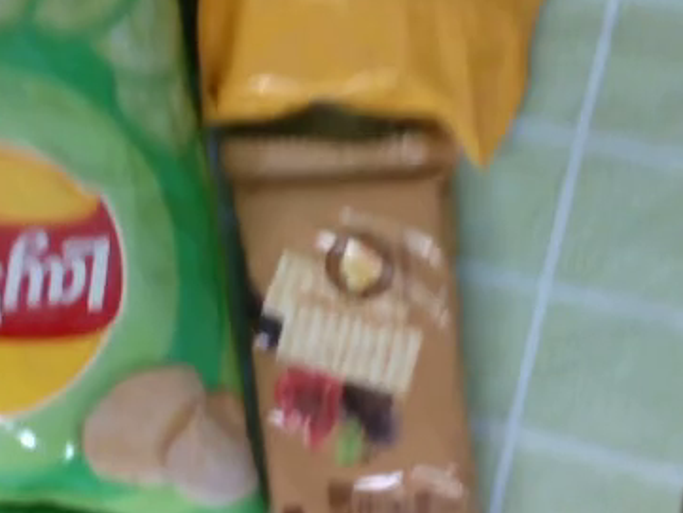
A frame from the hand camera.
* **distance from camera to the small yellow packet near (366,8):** 286 millimetres
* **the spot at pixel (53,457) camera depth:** 261 millimetres
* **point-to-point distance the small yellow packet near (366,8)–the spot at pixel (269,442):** 113 millimetres
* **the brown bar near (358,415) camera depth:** 293 millimetres
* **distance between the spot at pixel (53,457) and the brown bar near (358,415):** 77 millimetres
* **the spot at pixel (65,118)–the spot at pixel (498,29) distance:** 106 millimetres
